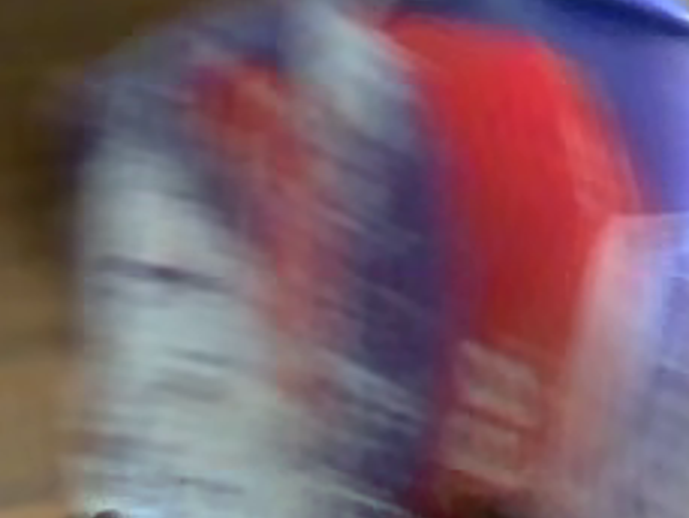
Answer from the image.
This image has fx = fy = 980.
Camera distance of point column 94, row 164, in mm? Reply in plain English. -> From the lens, point column 94, row 164 is about 196 mm away.
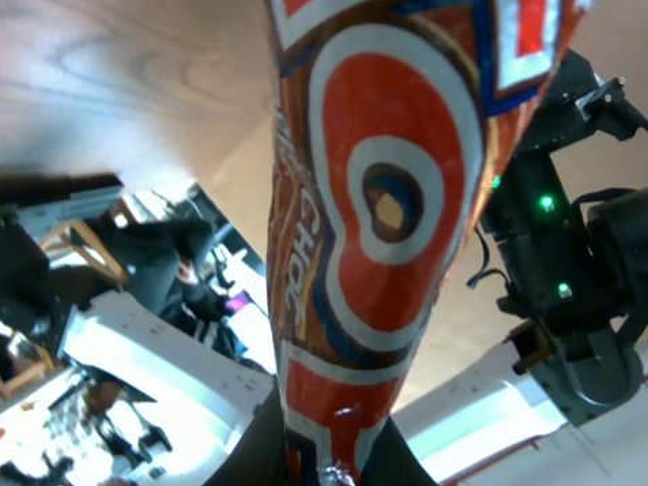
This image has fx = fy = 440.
Camera distance of point column 552, row 116, in mm? Reply in plain English. -> From the lens, point column 552, row 116 is about 286 mm away.
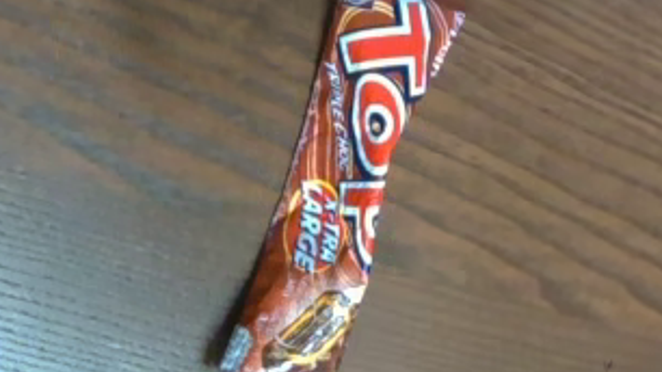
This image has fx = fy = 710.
Camera distance of point column 468, row 206, in mm? Reply in plain English. -> From the lens, point column 468, row 206 is about 279 mm away.
